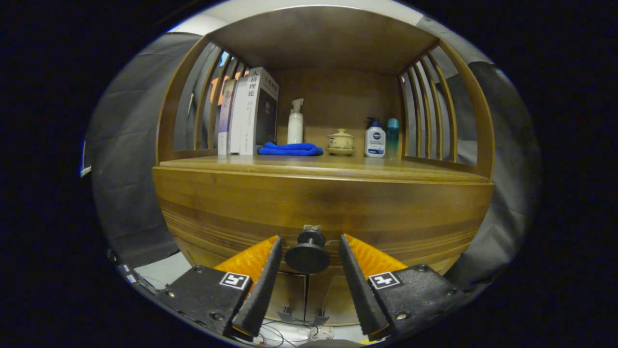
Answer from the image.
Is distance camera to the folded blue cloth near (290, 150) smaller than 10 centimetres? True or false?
false
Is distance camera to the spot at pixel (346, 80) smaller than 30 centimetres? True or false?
false
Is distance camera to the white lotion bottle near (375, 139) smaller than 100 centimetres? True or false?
true
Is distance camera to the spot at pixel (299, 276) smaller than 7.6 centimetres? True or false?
false
